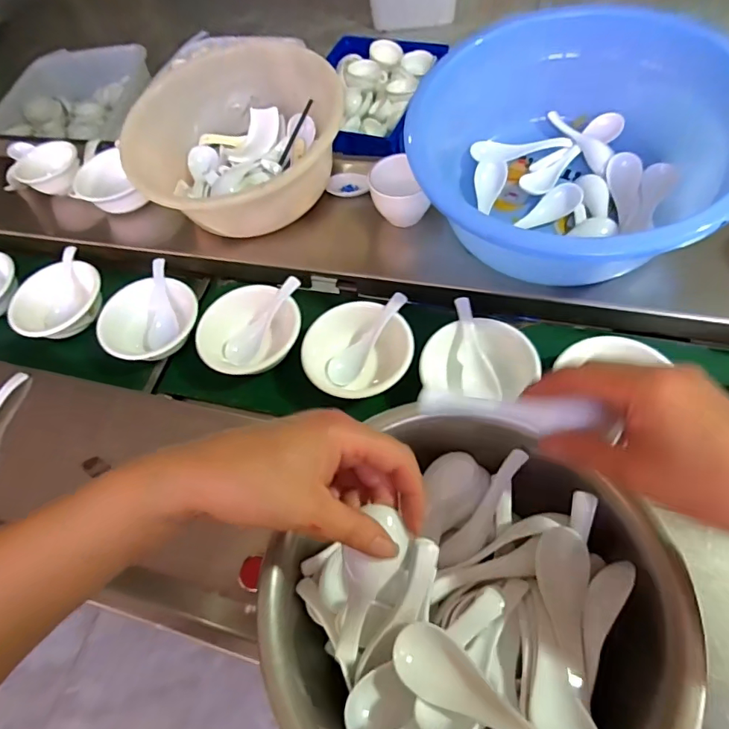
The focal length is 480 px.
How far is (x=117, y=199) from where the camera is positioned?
662 mm

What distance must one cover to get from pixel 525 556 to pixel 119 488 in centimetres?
26.6

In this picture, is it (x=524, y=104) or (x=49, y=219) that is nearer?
(x=524, y=104)

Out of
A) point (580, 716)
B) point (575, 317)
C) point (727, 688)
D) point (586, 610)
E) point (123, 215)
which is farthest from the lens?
point (123, 215)

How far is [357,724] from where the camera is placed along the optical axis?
0.29 m

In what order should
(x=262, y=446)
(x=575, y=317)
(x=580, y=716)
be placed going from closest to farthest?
1. (x=262, y=446)
2. (x=580, y=716)
3. (x=575, y=317)

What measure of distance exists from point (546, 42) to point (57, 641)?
160.3 cm

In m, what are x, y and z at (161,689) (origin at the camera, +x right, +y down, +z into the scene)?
(-0.494, 0.791, 1.167)

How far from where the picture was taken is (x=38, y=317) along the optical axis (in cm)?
60.8

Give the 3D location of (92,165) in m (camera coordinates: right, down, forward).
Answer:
(-0.378, -0.278, 0.669)

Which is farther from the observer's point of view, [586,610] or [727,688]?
[727,688]

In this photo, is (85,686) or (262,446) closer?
(262,446)

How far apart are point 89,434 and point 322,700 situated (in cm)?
47.9

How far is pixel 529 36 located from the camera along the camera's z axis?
1.813 ft

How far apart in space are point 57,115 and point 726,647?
247.7cm

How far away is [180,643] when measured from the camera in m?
1.19

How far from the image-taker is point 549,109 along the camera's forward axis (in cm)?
59.5

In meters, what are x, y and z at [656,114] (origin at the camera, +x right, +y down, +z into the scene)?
(0.325, -0.278, 0.534)

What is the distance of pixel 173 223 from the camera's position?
2.253 feet

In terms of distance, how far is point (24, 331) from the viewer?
581 mm

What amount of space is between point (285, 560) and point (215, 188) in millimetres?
472

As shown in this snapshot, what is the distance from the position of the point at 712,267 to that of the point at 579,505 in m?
0.36

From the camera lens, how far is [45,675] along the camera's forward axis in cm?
119.5
